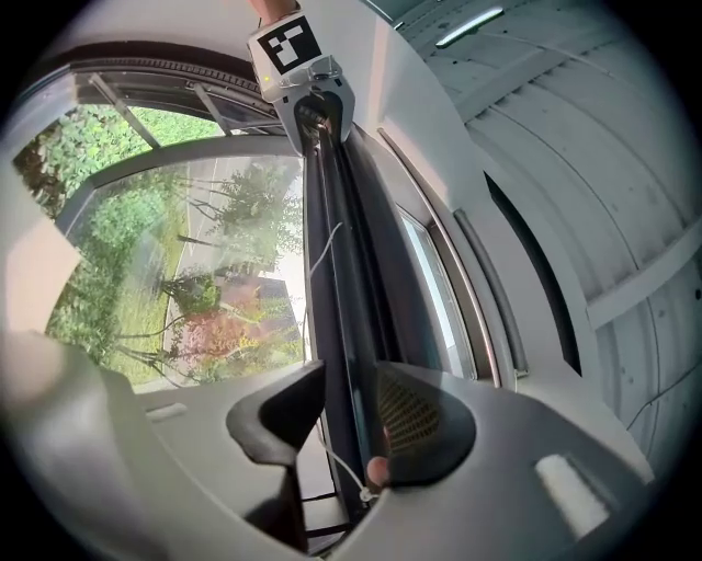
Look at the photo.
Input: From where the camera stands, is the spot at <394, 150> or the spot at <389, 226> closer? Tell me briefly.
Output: The spot at <389, 226>.
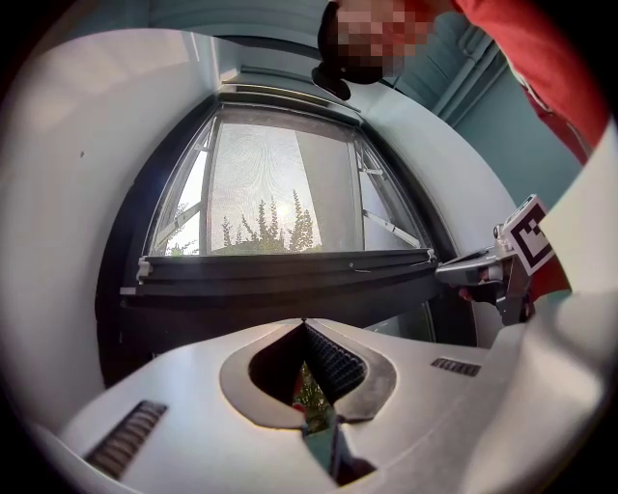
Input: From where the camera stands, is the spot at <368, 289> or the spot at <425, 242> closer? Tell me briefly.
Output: The spot at <368, 289>.
